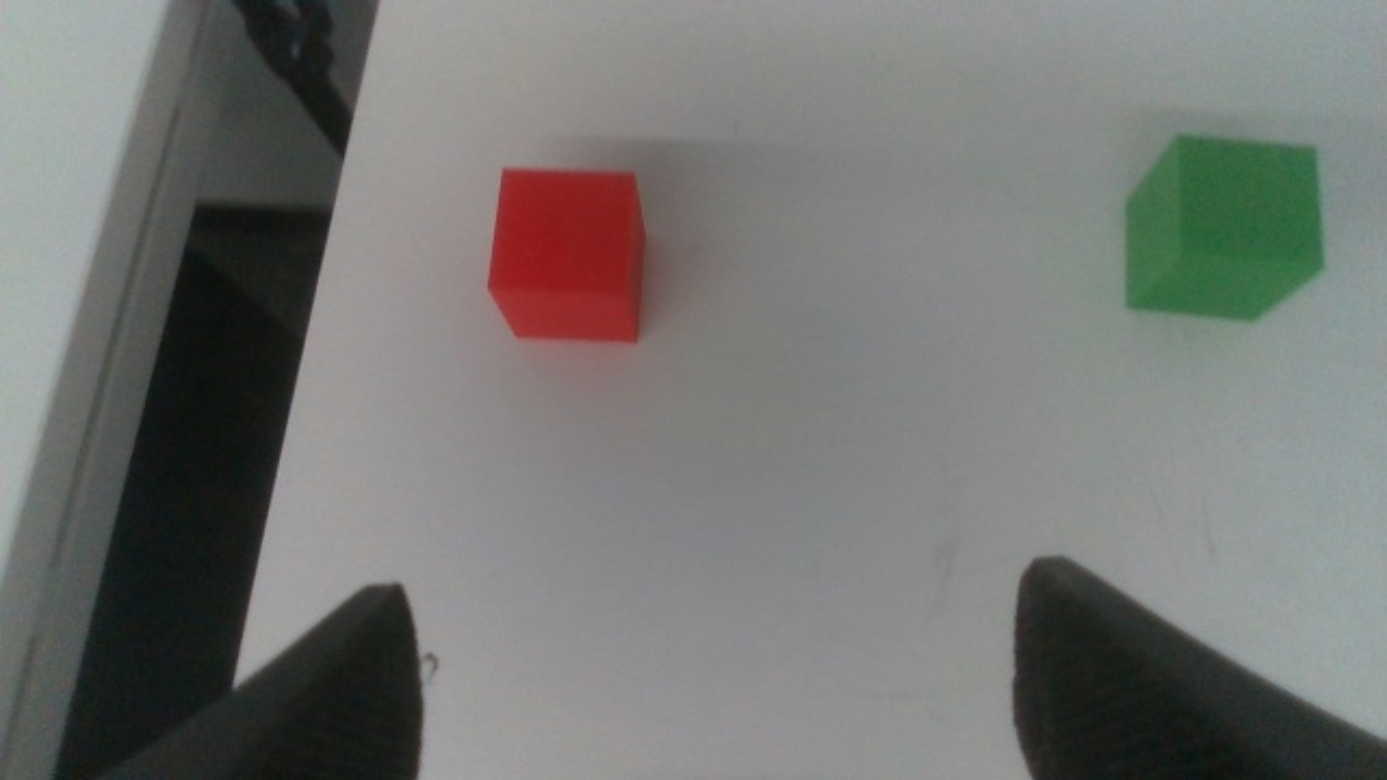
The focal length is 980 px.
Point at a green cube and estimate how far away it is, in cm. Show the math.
Location: (1225, 224)
Endpoints: (1125, 227), (1320, 227)
Apparent size = 1320 - 1125 = 195 px
Real size ≈ 6.9 cm
Distance = focal length × real size / apparent size = 980 × 6.9 / 195 = 34.7 cm
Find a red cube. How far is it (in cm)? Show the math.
Location: (568, 252)
Endpoints: (564, 338), (569, 172)
Apparent size = √((569 - 564)² + (338 - 172)²) = 166 px
Real size ≈ 6.5 cm
Distance = focal length × real size / apparent size = 980 × 6.5 / 166 = 38.4 cm
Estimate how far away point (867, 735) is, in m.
0.348
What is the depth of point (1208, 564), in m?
0.358
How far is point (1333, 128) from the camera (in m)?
0.408
